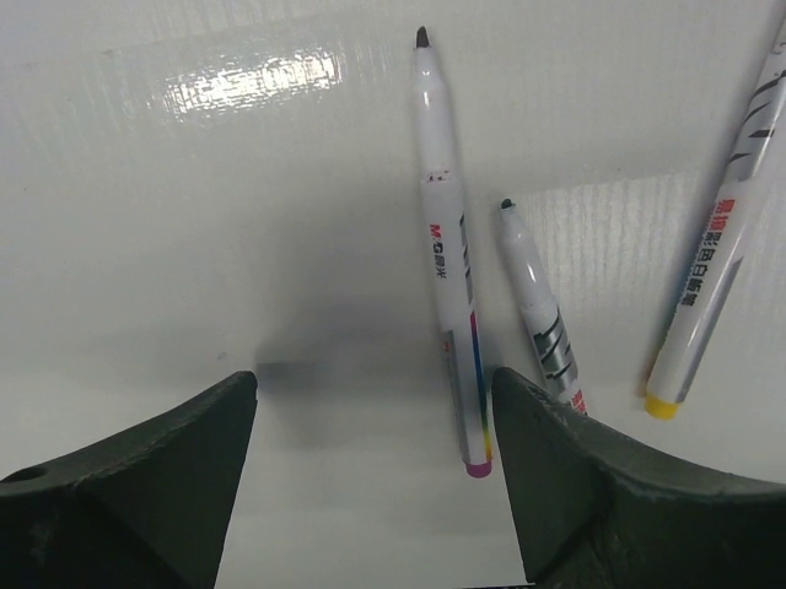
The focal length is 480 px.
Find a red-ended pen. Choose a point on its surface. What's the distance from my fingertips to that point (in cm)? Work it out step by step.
Where the fingertips would meet: pixel (372, 379), depth ≈ 14.8 cm
Red-ended pen: pixel (540, 319), depth ≈ 13.6 cm
Forward = object depth − fingertip depth = 13.6 − 14.8 = -1.2 cm
Right of the fingertips ≈ 4.9 cm
Down from the fingertips ≈ -1.9 cm
Distance = √(forward² + right² + down²) = √((-1.2)² + 4.9² + (-1.9)²) = 5.4 cm
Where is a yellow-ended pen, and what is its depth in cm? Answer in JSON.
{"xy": [719, 246], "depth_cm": 12.2}
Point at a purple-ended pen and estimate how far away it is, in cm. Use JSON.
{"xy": [448, 246], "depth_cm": 12.8}
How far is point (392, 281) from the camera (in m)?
0.136
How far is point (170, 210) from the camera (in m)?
0.130
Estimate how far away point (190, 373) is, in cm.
15.5
